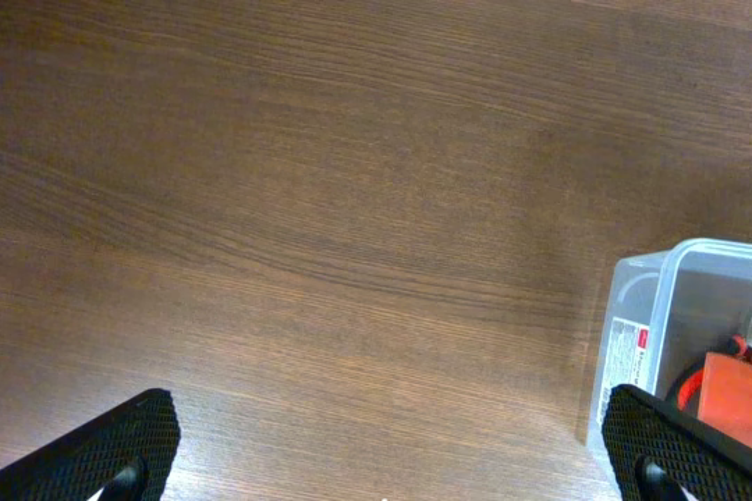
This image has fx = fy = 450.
Does reaching the container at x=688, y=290 mean moving the hand left or right? Right.
How far is the container beyond where the jaws currently end, along the gripper axis? 9.5 inches.
